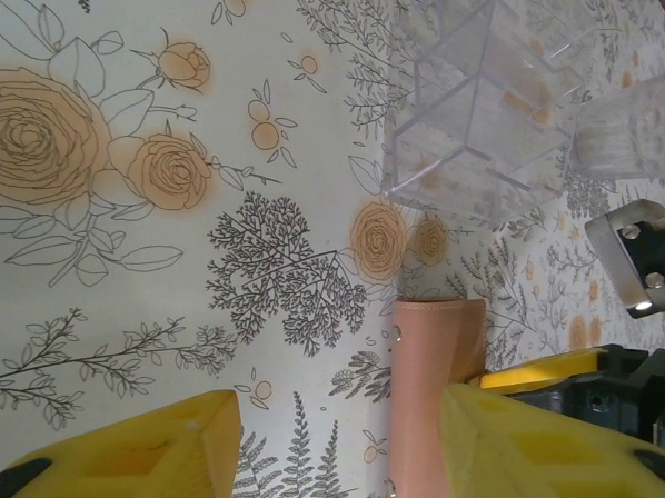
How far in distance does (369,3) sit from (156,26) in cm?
11.6

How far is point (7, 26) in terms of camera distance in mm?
122

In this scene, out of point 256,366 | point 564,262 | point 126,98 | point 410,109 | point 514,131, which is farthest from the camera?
point 564,262

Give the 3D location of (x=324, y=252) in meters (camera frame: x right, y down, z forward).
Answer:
(-0.004, 0.002, 0.195)

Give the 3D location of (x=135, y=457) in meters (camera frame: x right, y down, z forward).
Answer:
(-0.034, 0.036, 0.073)

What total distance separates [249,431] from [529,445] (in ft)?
0.403

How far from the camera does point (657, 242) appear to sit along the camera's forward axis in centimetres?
15.2

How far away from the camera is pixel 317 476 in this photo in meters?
0.188

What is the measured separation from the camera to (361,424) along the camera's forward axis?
207 millimetres

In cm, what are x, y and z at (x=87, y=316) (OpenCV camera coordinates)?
(-7.6, 2.1, 13.3)

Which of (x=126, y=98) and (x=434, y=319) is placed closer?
(x=126, y=98)

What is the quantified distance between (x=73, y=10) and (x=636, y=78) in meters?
0.594

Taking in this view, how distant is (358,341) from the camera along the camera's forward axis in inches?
8.13

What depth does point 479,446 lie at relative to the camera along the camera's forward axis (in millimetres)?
70

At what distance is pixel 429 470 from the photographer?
0.691 feet

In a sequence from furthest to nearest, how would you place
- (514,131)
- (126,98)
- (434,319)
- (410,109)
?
(514,131) > (410,109) > (434,319) > (126,98)

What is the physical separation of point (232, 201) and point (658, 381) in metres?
0.169

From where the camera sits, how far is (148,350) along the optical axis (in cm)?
14.4

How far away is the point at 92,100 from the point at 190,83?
0.034 m

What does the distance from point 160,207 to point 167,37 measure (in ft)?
0.198

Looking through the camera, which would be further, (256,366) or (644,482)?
(256,366)

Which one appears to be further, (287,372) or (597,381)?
(287,372)

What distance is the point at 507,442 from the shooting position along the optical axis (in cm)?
6.6
